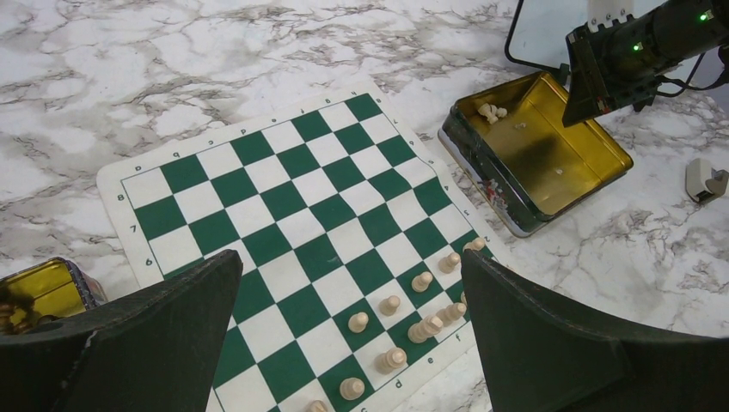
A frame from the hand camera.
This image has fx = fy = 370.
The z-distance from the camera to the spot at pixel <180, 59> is 18 in.
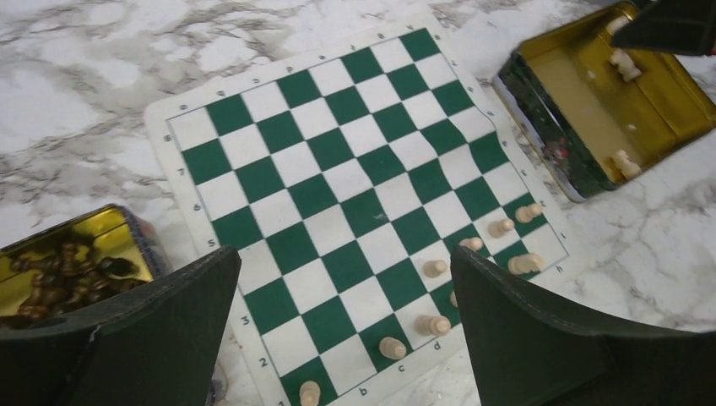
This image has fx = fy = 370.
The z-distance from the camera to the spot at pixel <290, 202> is 13 in.
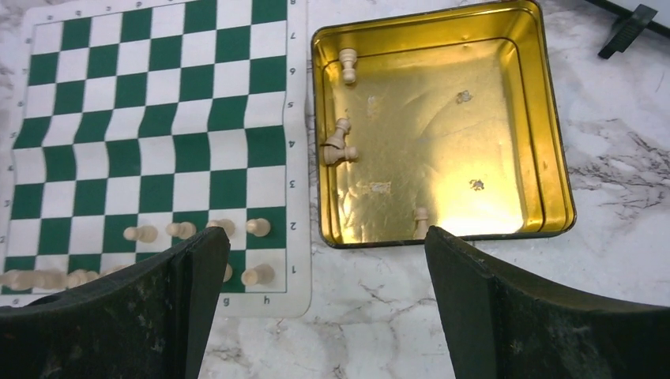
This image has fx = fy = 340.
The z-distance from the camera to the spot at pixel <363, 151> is 12 in.
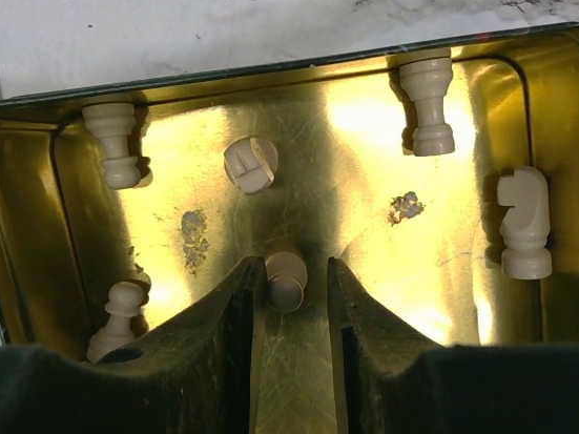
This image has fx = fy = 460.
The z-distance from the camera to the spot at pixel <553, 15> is 6 in.
